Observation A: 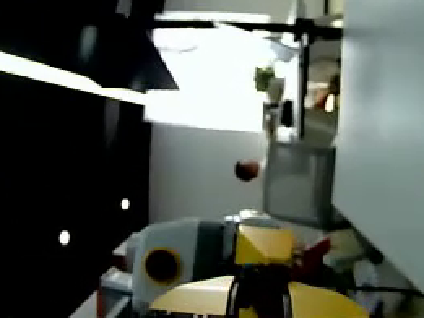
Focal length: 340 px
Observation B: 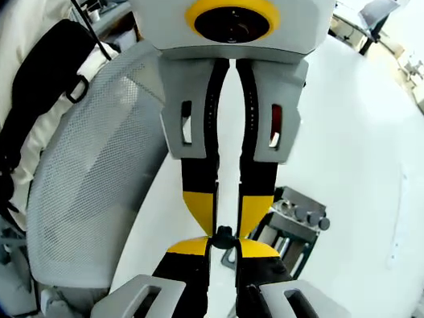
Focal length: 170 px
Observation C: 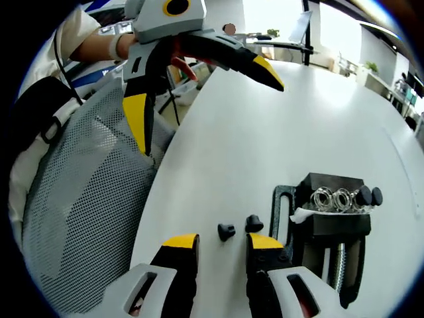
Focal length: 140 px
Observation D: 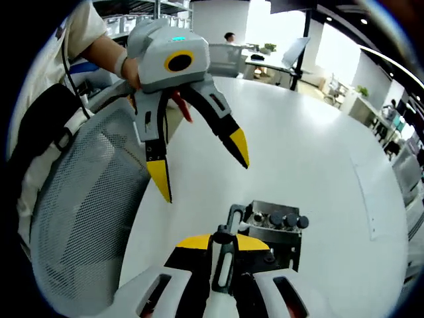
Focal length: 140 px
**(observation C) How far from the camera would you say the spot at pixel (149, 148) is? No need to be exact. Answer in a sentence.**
The depth is 0.1 m.

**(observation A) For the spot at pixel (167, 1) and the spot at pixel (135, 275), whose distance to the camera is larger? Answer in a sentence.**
That's the spot at pixel (167, 1).

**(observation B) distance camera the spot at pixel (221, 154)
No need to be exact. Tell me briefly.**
0.3 m.

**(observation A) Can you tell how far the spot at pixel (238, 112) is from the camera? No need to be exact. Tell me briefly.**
Somewhere near 4.4 m.

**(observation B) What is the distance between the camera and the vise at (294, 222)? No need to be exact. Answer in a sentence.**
I'd estimate 0.2 m.

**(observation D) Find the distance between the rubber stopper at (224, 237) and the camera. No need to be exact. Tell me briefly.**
0.1 m.

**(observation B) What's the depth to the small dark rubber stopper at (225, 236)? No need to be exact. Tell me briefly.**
Roughly 0.1 m from the viewpoint.

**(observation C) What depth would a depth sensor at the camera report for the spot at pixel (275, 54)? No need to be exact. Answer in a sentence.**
The depth is 2.1 m.

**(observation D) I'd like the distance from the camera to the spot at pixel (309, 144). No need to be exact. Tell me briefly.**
Looks like 0.4 m.

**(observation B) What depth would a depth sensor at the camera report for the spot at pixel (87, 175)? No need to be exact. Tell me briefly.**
0.2 m, roughly.

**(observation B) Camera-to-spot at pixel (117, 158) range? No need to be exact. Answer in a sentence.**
It's roughly 0.3 m from the lens.

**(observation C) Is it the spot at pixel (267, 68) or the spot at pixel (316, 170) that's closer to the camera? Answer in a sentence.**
I'd say the spot at pixel (267, 68).

